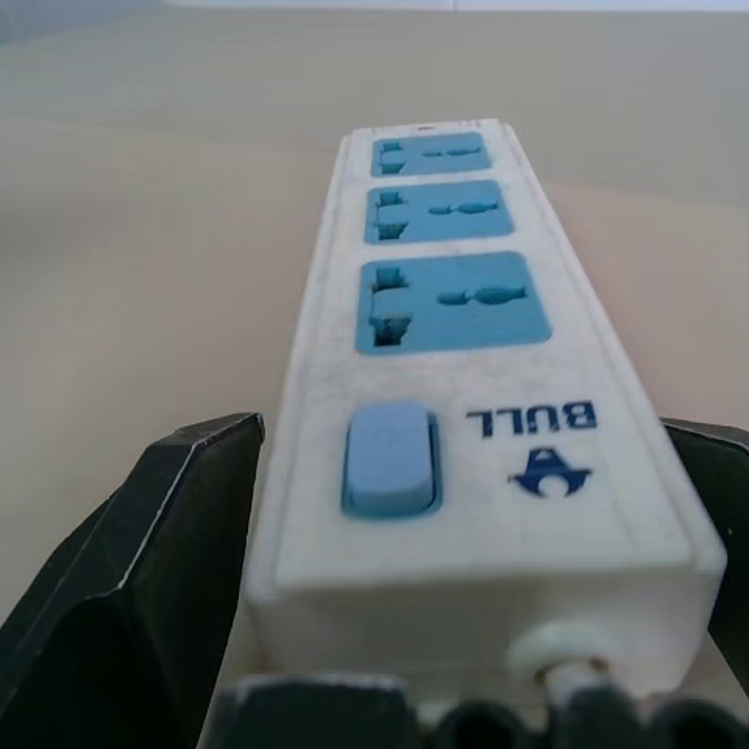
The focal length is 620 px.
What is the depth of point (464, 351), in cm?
9.6
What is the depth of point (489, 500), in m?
0.073
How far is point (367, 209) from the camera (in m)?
0.143
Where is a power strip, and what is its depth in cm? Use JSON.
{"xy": [482, 518], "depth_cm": 7.1}
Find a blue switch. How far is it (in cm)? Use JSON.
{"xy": [394, 451], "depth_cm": 7.6}
